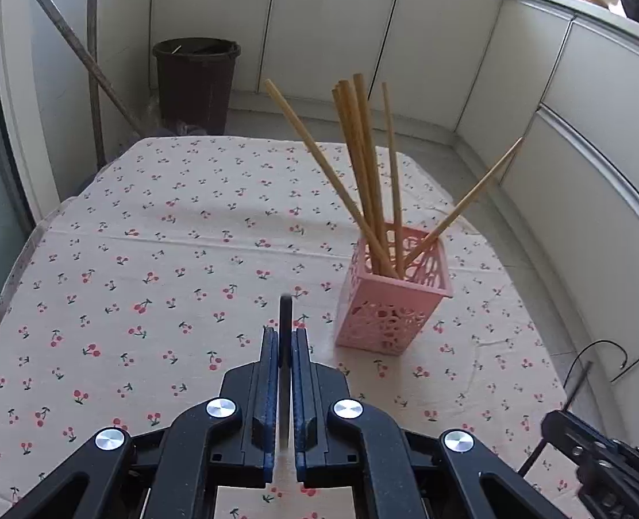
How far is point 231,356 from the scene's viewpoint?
0.288m

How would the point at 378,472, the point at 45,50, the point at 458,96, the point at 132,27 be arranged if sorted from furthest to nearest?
the point at 458,96
the point at 132,27
the point at 45,50
the point at 378,472

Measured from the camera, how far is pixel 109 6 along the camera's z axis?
0.576 meters

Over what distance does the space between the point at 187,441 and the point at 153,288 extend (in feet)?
0.946

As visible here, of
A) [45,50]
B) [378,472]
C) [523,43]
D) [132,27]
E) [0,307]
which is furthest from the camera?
[523,43]

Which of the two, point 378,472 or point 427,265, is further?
point 427,265

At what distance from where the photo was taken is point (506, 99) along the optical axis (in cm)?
99.0

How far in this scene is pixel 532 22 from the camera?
0.789 meters

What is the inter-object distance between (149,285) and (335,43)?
1055 mm

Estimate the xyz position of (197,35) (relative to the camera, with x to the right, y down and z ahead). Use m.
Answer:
(-0.382, -0.732, 0.939)

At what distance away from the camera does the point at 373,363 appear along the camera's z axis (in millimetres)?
316

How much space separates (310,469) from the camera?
61 mm

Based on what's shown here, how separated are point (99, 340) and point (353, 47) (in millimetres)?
1154

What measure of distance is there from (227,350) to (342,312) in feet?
0.349

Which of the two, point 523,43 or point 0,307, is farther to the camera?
point 523,43

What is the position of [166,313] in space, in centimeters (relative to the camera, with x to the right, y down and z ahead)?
(-13.8, 5.0, 30.0)

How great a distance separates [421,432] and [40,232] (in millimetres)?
466

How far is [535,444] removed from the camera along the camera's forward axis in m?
0.279

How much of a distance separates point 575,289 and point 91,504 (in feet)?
3.244

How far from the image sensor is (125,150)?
2.700ft

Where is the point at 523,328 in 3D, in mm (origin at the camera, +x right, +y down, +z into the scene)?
(259, 86, 389)

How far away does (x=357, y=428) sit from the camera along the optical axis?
68mm

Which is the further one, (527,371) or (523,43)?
(523,43)
